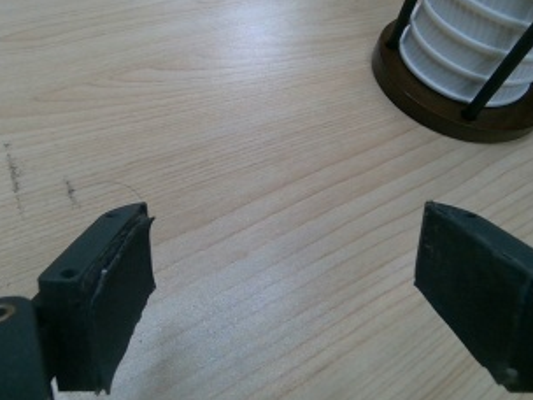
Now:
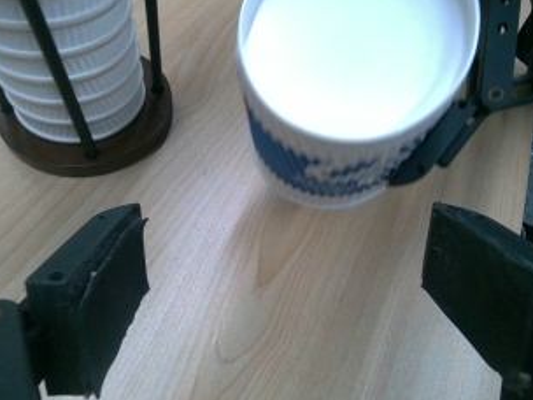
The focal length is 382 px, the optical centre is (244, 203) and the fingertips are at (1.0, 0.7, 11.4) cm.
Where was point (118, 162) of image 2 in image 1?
[485, 135]
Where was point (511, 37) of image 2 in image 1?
out of view
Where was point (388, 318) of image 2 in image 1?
out of view
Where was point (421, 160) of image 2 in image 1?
out of view
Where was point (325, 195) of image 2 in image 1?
out of view
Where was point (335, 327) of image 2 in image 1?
out of view
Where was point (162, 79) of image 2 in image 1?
out of view
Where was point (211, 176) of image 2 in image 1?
out of view
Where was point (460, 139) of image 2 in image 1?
out of view
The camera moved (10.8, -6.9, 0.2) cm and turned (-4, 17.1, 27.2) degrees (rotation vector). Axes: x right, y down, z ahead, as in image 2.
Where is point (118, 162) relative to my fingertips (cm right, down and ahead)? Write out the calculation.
Same point in image 1: (485, 135)
Lens distortion: small
Without the rotation = (485, 135) rotated by (4, -17.1, -27.2) degrees = (299, 48)
Disparity in x = 299 − 118 = 181 px
Pixels from centre = 299 − 244 = 55 px
Depth = (focal length × move right − pixels from centre × move ahead) / disparity = (382 × 10.8 − 55 × 0.2) / 181 = (4125.6 − 11) / 181 = 4114.6 / 181 = 22.7 cm
Right of the camera = (x − centre x) × depth / focal length = (118 − 244) × 22.7 / 382 = -7.5 cm
Down from the camera = (y − centre y) × depth / focal length = (162 − 203) × 22.7 / 382 = -2.4 cm
From the fingertips = (right, down, depth) − fingertips = (-7.5, -2.4, 22.7) − (1.0, 0.7, 11.4) = (-8.5, -3.1, 11.3) cm
Would closing now pinch that exact spot? no
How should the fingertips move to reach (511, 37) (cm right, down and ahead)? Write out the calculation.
Same point in image 1: out of view, so can't triangulate
Estimated depth ≈ 13.4 cm
Right of the camera ≈ 9.5 cm
Down from the camera ≈ -5.9 cm
From the fingertips = (right, down, depth) − fingertips = (9.5, -5.9, 13.4) − (1.0, 0.7, 11.4) = (8.5, -6.6, 2.0) cm
Would closing now pinch that exact spot? no
